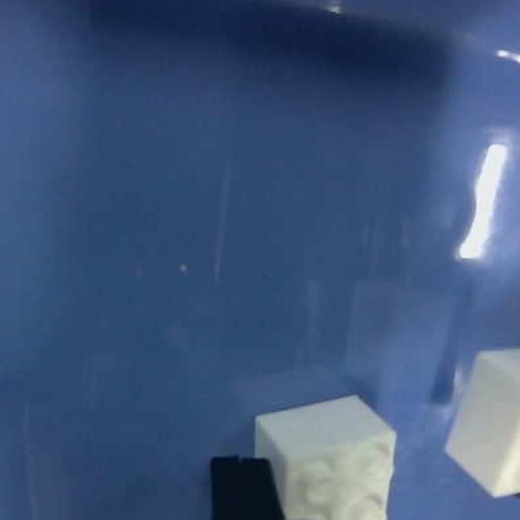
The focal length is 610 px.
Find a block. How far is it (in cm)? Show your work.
Location: (329, 449)
Opposite edges: (271, 463), (393, 468)
Size in pixels = sqrt((393 - 271)^2 + (468 - 463)^2) = 122 px
Actual size ≈ 3.4 cm
Distance from the camera = focal length * actual size / size in pixels = 610 * 3.4 / 122 = 17.0 cm
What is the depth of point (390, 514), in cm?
20.4
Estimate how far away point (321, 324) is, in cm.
16.7
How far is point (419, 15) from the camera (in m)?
0.142
